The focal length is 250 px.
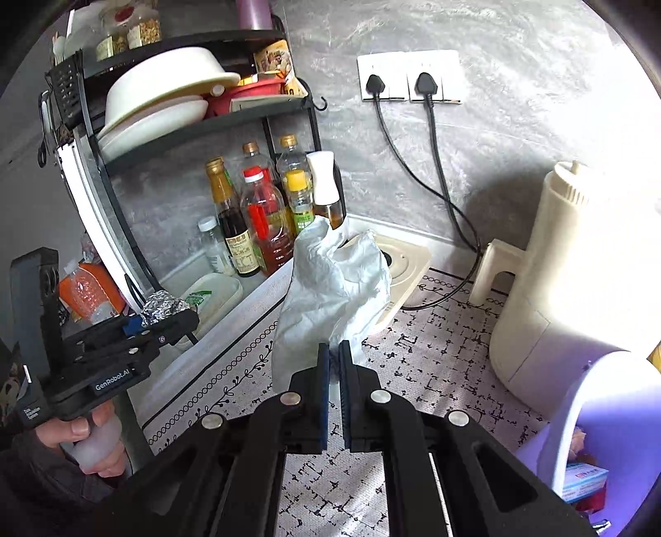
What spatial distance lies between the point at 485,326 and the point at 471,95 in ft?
1.151

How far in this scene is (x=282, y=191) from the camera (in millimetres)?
514

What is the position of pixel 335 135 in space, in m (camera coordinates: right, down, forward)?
(0.010, -0.296, 0.446)

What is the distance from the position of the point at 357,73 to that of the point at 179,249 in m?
0.502

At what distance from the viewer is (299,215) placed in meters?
0.474

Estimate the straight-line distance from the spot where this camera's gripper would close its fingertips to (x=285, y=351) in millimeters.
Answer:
28

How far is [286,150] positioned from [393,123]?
217mm

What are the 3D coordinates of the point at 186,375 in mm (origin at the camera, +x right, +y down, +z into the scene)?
(-229, 147, 340)

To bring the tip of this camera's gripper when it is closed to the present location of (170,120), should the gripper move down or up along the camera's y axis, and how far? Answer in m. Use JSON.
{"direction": "up", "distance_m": 0.244}

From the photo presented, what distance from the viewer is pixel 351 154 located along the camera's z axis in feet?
1.488

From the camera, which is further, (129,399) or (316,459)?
(129,399)

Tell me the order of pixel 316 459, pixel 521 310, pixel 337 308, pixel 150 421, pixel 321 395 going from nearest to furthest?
pixel 321 395
pixel 337 308
pixel 521 310
pixel 316 459
pixel 150 421

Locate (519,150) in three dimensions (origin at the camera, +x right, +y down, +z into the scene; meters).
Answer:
(0.275, -0.193, 0.254)

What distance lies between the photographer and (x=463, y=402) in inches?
10.13

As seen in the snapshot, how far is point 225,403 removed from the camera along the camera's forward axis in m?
0.302

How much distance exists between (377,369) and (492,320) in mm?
202

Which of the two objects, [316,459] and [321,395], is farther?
[316,459]

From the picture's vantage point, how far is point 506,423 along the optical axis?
0.714ft

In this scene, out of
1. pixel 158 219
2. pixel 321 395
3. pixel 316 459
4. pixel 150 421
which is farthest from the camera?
pixel 158 219

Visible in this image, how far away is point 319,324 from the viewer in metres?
0.136

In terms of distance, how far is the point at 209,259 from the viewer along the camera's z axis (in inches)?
19.76

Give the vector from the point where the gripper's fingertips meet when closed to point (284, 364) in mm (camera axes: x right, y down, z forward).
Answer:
(-27, 10, 9)

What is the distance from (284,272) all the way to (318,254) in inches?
12.98

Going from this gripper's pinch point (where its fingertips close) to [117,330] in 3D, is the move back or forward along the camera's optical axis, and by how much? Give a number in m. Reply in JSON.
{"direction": "forward", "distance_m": 0.035}

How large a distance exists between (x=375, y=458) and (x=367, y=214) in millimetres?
451

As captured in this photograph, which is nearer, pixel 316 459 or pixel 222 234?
pixel 316 459

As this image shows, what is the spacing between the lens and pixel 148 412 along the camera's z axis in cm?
28.4
